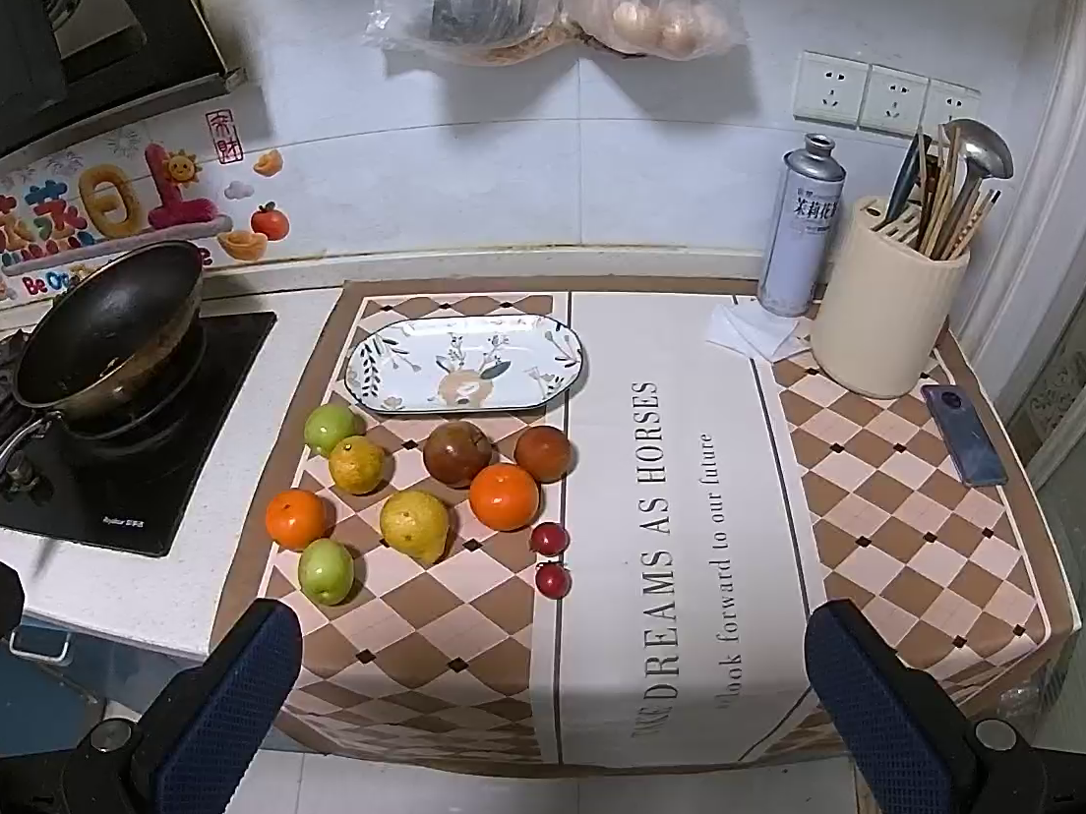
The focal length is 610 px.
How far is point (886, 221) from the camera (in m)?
0.573
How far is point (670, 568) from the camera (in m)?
0.543
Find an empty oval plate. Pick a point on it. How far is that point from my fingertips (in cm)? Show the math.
Where the fingertips would meet: pixel (558, 596), depth ~ 12.9 cm
Empty oval plate: pixel (463, 365), depth ~ 71.8 cm
Ahead = object depth - fingertip depth = 71.8 - 12.9 = 58.9 cm
Right of the fingertips ~ -10.8 cm
Down from the fingertips ~ -11.2 cm
Total distance = sqrt(ahead**2 + right**2 + down**2) = sqrt(58.9**2 + (-10.8)**2 + (-11.2)**2) = 60.9 cm
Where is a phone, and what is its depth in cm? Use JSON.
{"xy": [961, 434], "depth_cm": 61.6}
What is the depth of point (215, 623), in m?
0.507
